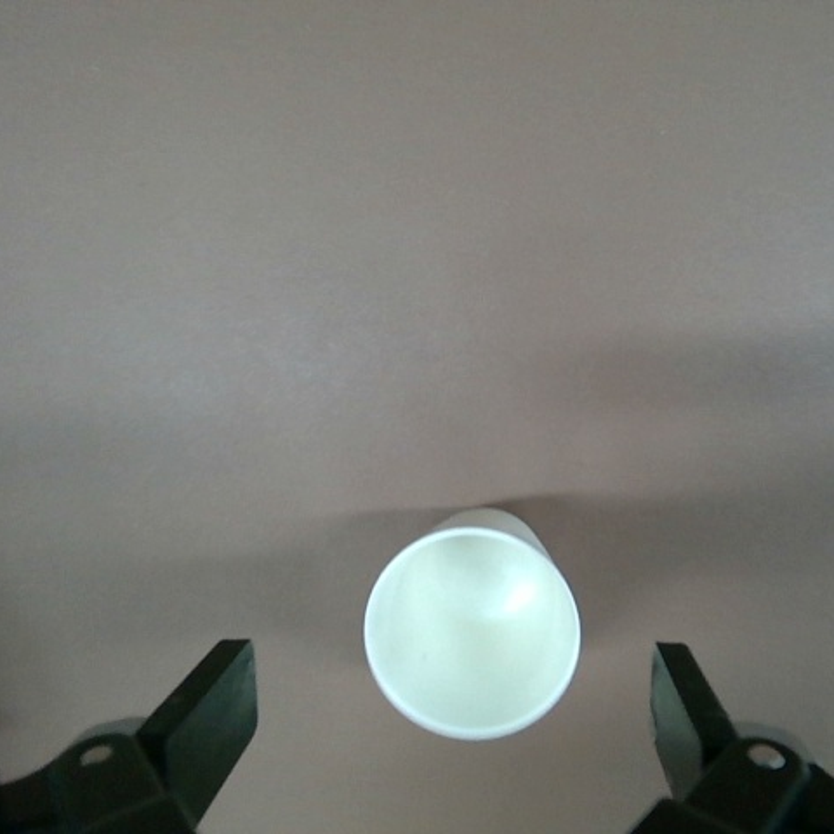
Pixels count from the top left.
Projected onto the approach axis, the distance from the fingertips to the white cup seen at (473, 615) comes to 6 inches.
